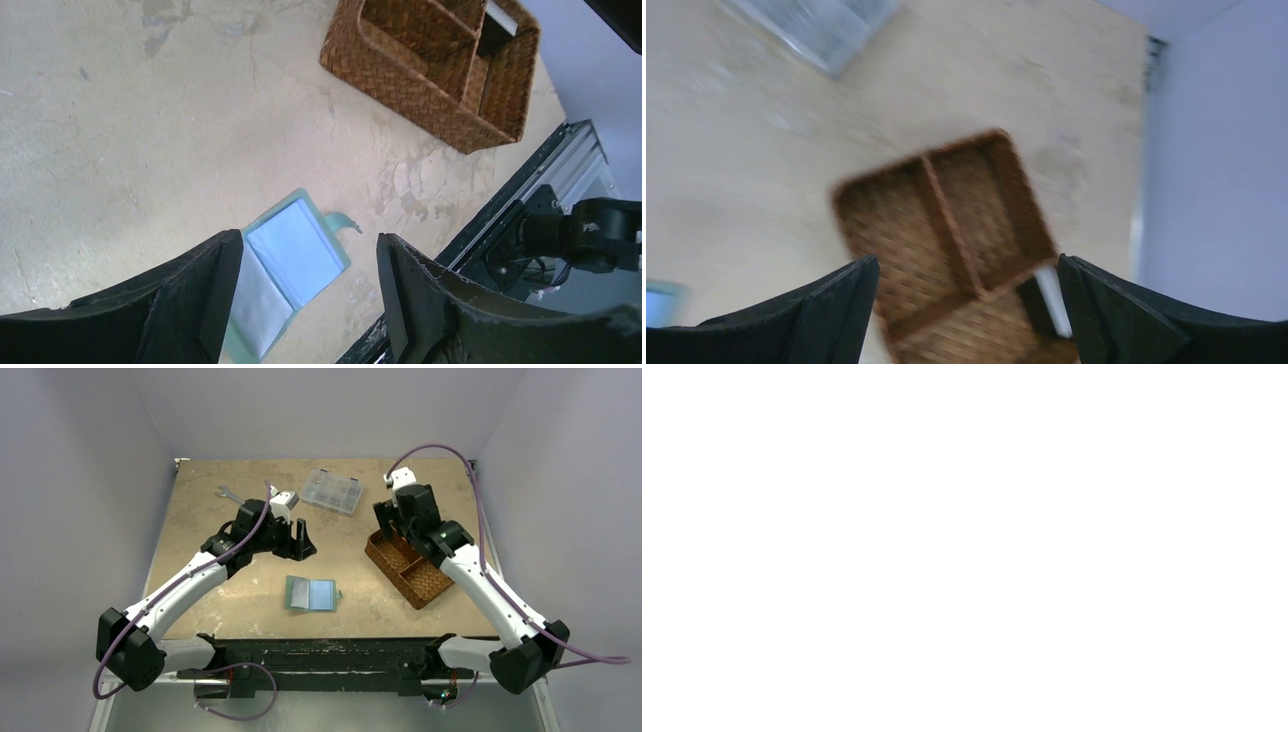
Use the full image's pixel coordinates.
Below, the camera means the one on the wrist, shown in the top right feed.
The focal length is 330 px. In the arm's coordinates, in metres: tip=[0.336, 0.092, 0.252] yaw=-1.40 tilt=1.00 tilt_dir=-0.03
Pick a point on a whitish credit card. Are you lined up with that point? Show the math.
Whitish credit card: at (1052, 300)
Where the gripper would land, going straight down: (905, 267)
Offset right in the image ≈ 0.154 m
Offset up in the image ≈ -0.037 m
Image right, in the arm's axes = (cos(yaw), sin(yaw)) = (cos(-1.40), sin(-1.40)) = (0.170, -0.985)
Image up, in the arm's axes = (-sin(yaw), cos(yaw)) = (0.985, 0.170)
Move = offset right × image right + offset up × image up = 0.154 × (0.170, -0.985) + (-0.037) × (0.985, 0.170) = (-0.010, -0.158) m
New position = tip + move = (0.336, 0.092) + (-0.010, -0.158) = (0.326, -0.066) m
Distance to move = √((-0.010)² + (-0.158)²) = 0.158 m
Lined up (within 0.02 m)? 0.158 ≥ 0.02, so no
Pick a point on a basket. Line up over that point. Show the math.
Basket: at (948, 228)
Where the gripper would land, going straight down: (905, 267)
Offset right in the image ≈ 0.036 m
Offset up in the image ≈ 0.037 m
Image right, in the arm's axes = (cos(yaw), sin(yaw)) = (cos(-1.40), sin(-1.40)) = (0.170, -0.985)
Image up, in the arm's axes = (-sin(yaw), cos(yaw)) = (0.985, 0.170)
Move = offset right × image right + offset up × image up = 0.036 × (0.170, -0.985) + 0.037 × (0.985, 0.170) = (0.043, -0.029) m
New position = tip + move = (0.336, 0.092) + (0.043, -0.029) = (0.379, 0.063) m
Distance to move = √(0.043² + (-0.029)²) = 0.052 m
Lined up already (within 0.02 m)? 0.052 ≥ 0.02, so no
